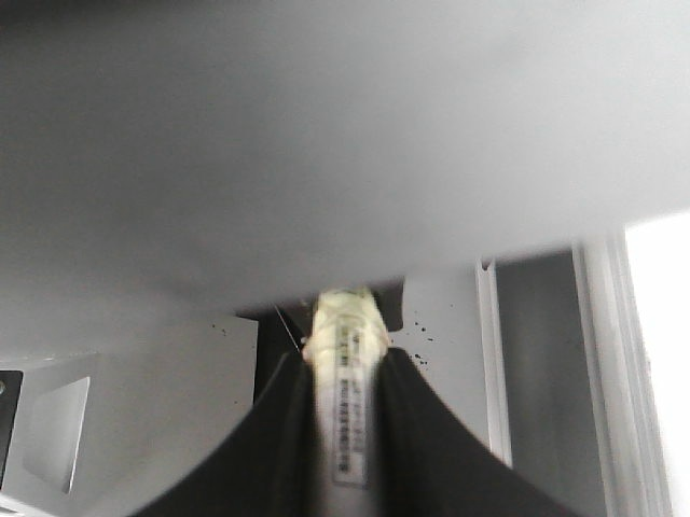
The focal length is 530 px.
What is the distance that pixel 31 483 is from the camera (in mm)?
361

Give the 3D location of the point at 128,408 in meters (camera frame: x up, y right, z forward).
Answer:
(-0.173, -0.236, 0.570)

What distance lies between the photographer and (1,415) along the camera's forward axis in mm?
315

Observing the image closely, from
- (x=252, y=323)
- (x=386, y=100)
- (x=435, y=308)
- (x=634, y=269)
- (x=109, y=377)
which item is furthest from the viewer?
(x=435, y=308)

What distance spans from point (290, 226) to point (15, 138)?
0.039m

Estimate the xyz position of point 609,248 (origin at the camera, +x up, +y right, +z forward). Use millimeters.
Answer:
(0, 122, 248)

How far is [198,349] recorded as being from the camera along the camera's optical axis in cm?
72.7

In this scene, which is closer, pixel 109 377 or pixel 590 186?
pixel 590 186

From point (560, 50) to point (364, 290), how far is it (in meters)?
0.076

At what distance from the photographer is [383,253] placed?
0.315ft

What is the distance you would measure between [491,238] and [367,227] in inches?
1.04

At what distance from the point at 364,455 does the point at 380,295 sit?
0.048 metres

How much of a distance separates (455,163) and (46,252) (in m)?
0.066

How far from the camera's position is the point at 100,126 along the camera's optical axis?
0.204 ft

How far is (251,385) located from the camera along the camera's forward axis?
88.7cm

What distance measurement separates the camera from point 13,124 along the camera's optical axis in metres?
0.062

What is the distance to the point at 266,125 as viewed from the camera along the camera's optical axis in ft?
0.211

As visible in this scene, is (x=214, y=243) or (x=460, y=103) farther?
(x=214, y=243)

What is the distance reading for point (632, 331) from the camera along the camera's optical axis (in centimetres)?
23.4

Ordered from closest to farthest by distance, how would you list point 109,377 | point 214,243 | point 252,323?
point 214,243
point 109,377
point 252,323

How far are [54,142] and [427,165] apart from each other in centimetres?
4.8

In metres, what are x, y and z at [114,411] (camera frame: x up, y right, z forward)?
(-0.169, -0.241, 0.547)

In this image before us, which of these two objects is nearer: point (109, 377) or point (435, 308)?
point (109, 377)
